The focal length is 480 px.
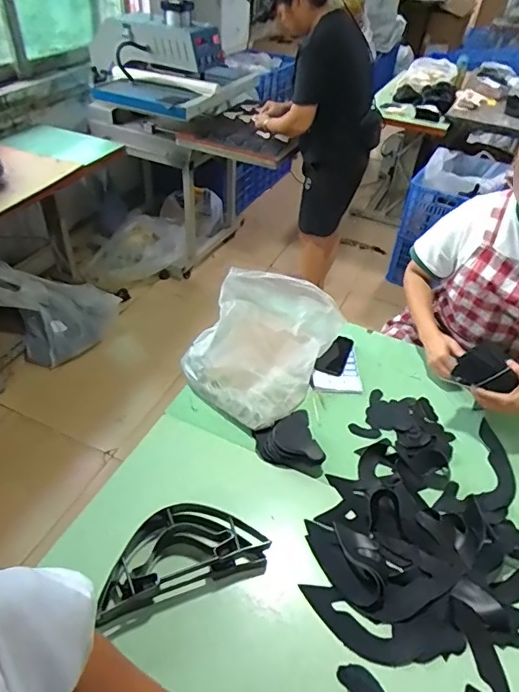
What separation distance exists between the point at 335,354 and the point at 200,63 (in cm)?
148.4

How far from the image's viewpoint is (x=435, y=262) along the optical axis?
1267 millimetres

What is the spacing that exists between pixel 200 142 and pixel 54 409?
1261 millimetres

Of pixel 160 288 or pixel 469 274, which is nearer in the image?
pixel 469 274

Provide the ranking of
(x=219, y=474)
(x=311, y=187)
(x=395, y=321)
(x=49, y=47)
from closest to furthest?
(x=219, y=474), (x=395, y=321), (x=49, y=47), (x=311, y=187)

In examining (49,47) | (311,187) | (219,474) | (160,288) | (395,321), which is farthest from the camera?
(160,288)

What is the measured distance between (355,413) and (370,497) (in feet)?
0.712

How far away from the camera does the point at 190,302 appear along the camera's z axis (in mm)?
2390

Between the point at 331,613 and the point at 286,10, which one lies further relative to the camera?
the point at 286,10

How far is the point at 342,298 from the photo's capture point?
106.20 inches

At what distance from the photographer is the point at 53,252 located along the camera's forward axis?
213.4cm

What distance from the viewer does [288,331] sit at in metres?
1.196

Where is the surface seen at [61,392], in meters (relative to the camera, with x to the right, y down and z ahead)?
(-0.778, 0.182, 1.897)

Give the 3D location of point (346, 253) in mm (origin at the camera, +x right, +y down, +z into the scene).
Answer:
(519, -549, 2874)

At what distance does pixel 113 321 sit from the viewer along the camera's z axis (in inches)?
81.98

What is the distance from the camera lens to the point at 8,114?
1.472 meters

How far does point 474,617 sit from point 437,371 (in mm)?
554

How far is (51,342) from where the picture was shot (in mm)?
1946

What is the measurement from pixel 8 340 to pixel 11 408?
0.873ft

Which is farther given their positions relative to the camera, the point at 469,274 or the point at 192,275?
the point at 192,275

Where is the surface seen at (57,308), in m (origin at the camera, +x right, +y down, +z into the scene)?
(-0.806, -0.148, 1.930)

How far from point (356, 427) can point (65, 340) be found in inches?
53.04

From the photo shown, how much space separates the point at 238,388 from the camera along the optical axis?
43.02 inches
